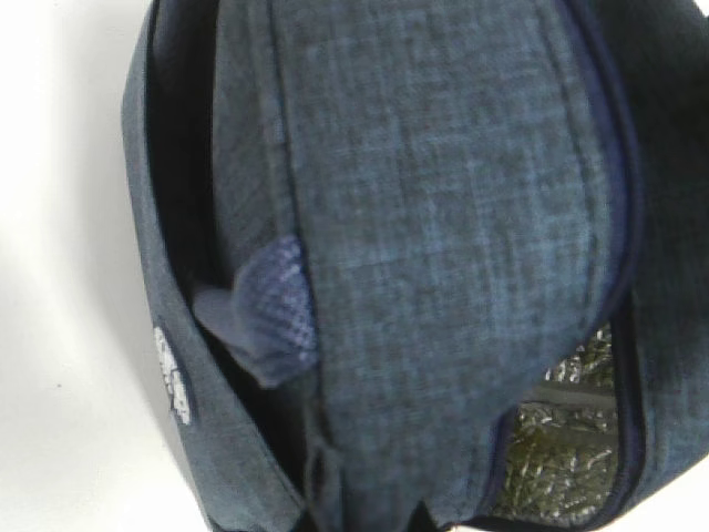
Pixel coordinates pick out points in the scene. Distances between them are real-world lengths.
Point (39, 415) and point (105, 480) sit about 37 millimetres from each other.
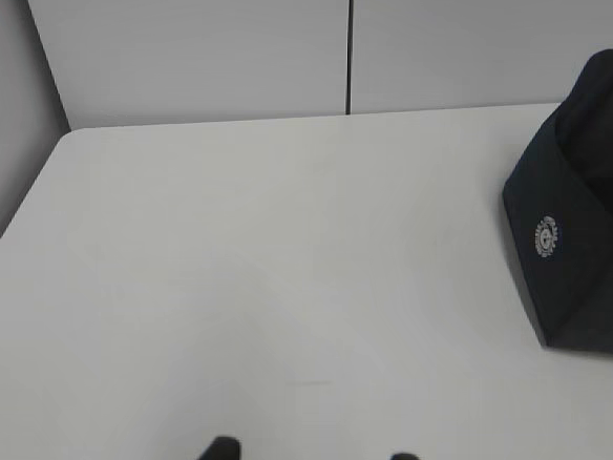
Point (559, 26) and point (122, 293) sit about 606 millimetres from each other.
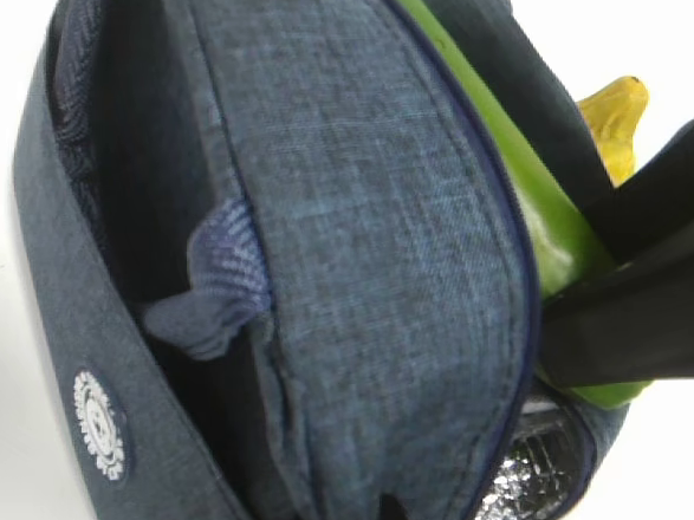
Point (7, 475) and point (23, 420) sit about 21 millimetres from each other.
